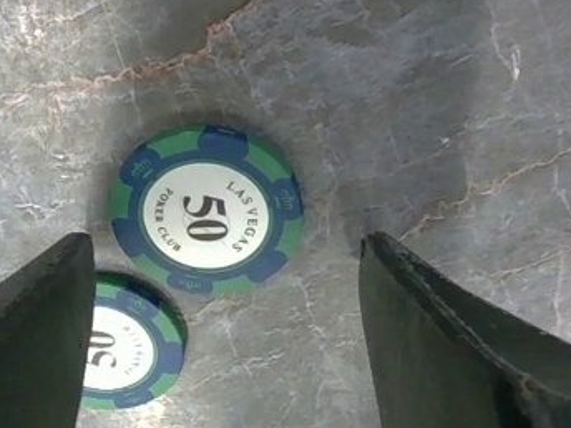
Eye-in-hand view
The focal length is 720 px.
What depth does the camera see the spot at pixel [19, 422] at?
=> 9.8 cm
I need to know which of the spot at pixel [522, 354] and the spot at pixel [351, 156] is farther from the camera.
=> the spot at pixel [351, 156]
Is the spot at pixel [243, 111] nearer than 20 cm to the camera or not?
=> yes
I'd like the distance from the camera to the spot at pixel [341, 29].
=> 12.9 cm
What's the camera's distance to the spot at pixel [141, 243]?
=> 15.2 cm
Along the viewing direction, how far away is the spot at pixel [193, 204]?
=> 14.7 cm
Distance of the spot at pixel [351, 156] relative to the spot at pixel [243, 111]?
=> 2.3 cm
